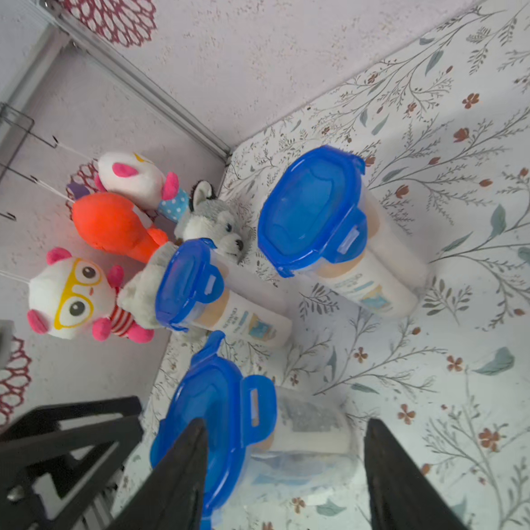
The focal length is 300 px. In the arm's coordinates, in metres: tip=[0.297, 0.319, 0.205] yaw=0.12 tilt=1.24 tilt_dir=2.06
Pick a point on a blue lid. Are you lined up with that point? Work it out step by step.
Blue lid: at (311, 218)
Going straight down, the gripper lands at: (489, 470)
Gap right in the picture: about -0.015 m
Gap up in the picture: about 0.121 m
Picture right, in the arm's axes = (cos(yaw), sin(yaw)) = (cos(0.12), sin(0.12)) = (0.993, 0.120)
Picture up, in the arm's axes = (-sin(yaw), cos(yaw)) = (-0.120, 0.993)
Move = gap right * picture right + gap up * picture up = -0.015 * (0.993, 0.120) + 0.121 * (-0.120, 0.993) = (-0.029, 0.118) m
New position = tip + move = (0.297, 0.319) + (-0.029, 0.118) = (0.268, 0.437) m
Distance to move = sqrt((-0.029)^2 + 0.118^2) = 0.122 m
Lined up (within 0.02 m)? 0.122 >= 0.02, so no
